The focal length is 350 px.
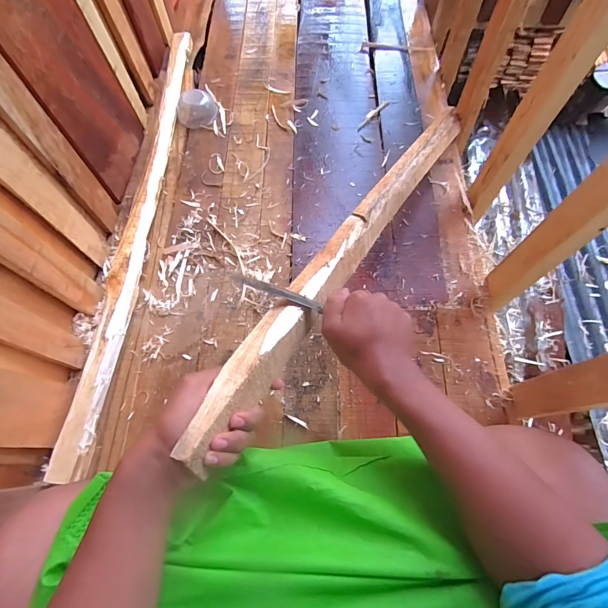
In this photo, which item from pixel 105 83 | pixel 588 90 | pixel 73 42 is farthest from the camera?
pixel 588 90

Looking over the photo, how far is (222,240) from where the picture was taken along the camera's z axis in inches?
26.30

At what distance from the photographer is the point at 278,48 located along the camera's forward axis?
0.91 metres

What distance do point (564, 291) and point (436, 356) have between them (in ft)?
2.88

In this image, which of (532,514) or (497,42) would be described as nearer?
(532,514)

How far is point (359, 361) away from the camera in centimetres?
36.8

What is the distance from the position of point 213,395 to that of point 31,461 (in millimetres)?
368

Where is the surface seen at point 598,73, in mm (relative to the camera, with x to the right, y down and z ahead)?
(1088, -852, 1281)

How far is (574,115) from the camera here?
1309 mm

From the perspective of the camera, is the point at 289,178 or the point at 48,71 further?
the point at 289,178

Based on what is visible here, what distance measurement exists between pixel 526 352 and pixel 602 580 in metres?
0.95

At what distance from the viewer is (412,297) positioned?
2.043 feet

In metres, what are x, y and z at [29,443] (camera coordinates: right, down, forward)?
(-0.369, 0.187, 0.466)

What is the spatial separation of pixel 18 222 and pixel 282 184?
17.73 inches

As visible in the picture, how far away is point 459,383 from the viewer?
56.6 cm

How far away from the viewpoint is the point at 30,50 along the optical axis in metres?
0.49

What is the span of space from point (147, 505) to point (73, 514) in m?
0.08

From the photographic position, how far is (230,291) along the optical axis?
0.62 metres

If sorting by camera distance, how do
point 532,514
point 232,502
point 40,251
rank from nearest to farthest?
point 532,514 → point 232,502 → point 40,251

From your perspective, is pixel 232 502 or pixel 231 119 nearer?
pixel 232 502

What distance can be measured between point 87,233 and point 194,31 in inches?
28.41

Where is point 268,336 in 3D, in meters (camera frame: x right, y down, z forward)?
(-0.037, 0.034, 0.363)

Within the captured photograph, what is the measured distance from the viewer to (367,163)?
73.8 centimetres
